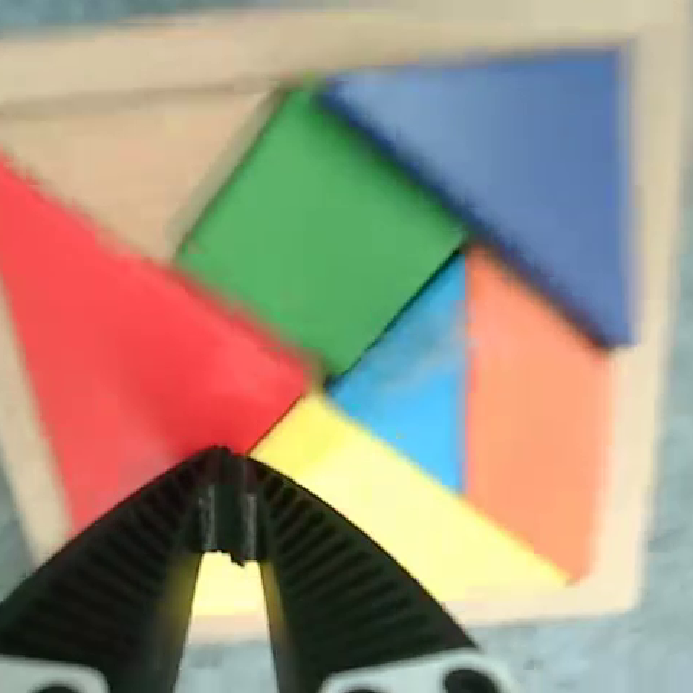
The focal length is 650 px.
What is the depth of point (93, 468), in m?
0.122
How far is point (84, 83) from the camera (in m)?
0.101
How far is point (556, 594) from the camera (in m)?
0.135
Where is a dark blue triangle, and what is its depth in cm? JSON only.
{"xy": [517, 152], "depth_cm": 9.9}
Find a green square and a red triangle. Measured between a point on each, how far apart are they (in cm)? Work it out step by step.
Green square: pixel (322, 267), depth: about 10.8 cm
Red triangle: pixel (120, 361), depth: about 11.3 cm
Difference in the image plane: about 3.8 cm
Depth difference = 11.3 - 10.8 = 0.5 cm
Straight-line distance = sqrt(difference in the image plane^2 + depth difference^2) = sqrt(3.8^2 + 0.5^2) = 3.8 cm
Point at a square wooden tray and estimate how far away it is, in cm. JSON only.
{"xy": [257, 36], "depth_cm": 9.9}
